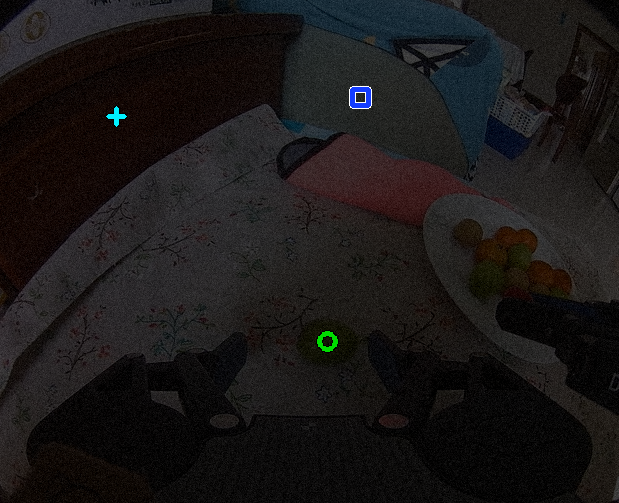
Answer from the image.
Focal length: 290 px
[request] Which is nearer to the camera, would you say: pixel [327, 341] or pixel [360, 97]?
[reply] Should be pixel [327, 341].
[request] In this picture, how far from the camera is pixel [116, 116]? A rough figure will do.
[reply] About 184 millimeters.
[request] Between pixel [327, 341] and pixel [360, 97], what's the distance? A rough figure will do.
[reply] They're about 368 millimeters apart.
